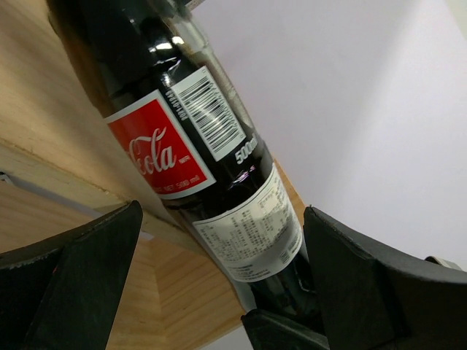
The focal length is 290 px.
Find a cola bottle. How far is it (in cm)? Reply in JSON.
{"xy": [149, 71], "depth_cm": 10.9}
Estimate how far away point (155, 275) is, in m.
0.463
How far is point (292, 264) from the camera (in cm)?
15.3
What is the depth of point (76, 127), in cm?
14.0
